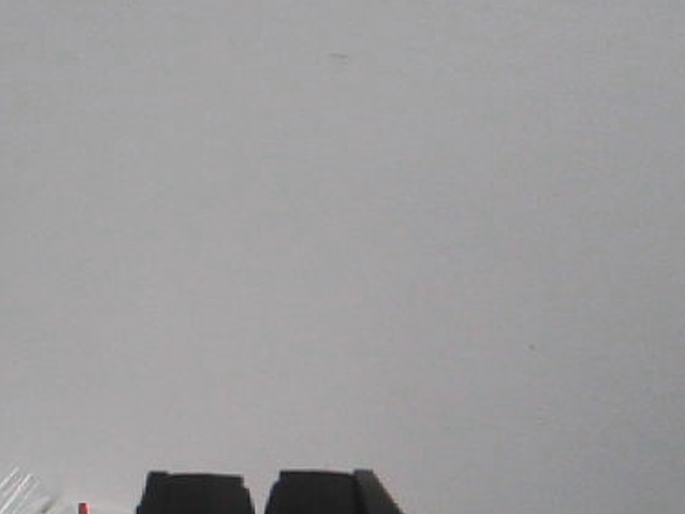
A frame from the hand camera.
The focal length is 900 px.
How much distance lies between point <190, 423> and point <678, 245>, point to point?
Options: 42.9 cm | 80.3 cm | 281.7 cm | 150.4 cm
42.9 cm
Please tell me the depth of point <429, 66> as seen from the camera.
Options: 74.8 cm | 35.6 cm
74.8 cm
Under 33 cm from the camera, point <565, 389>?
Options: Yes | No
No
